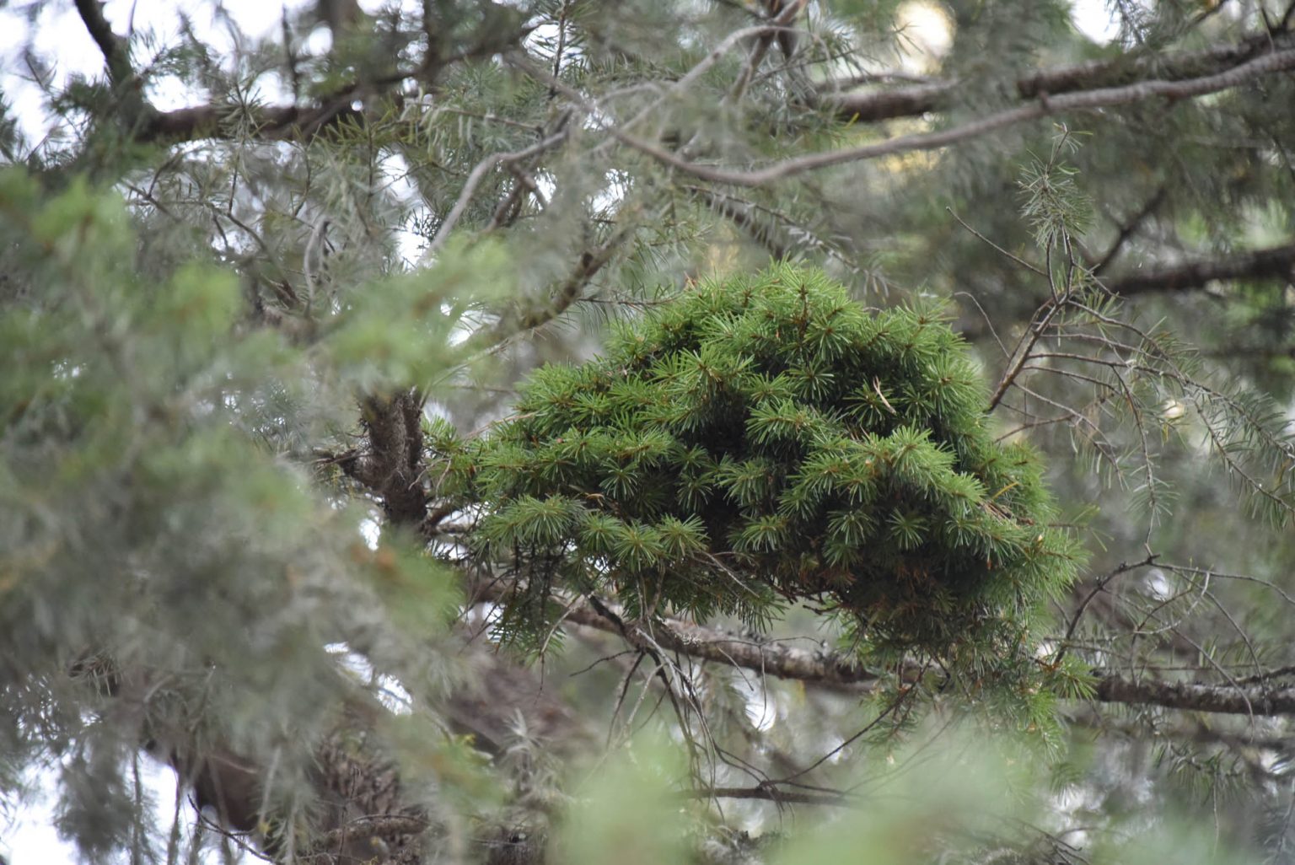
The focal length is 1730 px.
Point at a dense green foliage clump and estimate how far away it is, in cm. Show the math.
Location: (777, 473)
Endpoints: (487, 442), (1052, 509)
Size in pixels = √((1052 − 487)² + (509 − 442)²) = 569 px
Actual size ≈ 42.0 cm
Distance = focal length × actual size ÷ size in pixels = 1730 × 42.0 ÷ 569 = 127.7 cm
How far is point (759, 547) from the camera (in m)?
1.25
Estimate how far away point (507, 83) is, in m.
1.44
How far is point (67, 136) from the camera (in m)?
1.26
